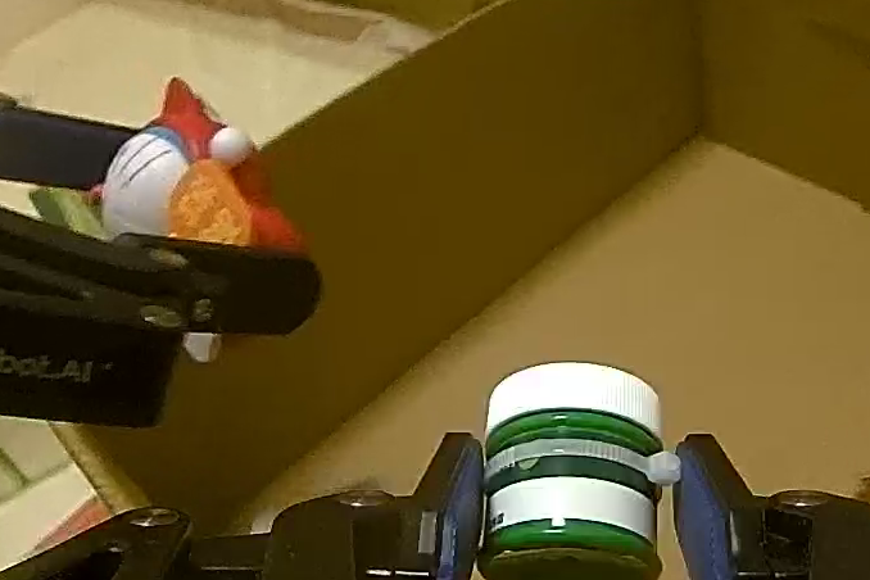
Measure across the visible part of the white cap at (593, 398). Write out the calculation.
Actual size ≈ 2.6 cm
Edges: (490, 395), (658, 400)
Size in pixels = sqrt((658 - 490)^2 + (400 - 395)^2) = 168 px
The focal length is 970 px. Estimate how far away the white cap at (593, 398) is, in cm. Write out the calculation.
Distance from the camera = focal length * actual size / size in pixels = 970 * 2.6 / 168 = 15.0 cm
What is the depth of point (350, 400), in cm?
37.2
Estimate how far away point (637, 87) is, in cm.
44.0
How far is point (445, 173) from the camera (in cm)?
36.8
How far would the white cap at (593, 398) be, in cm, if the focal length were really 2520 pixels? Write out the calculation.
Distance from the camera = focal length * actual size / size in pixels = 2520 * 2.6 / 168 = 39.0 cm
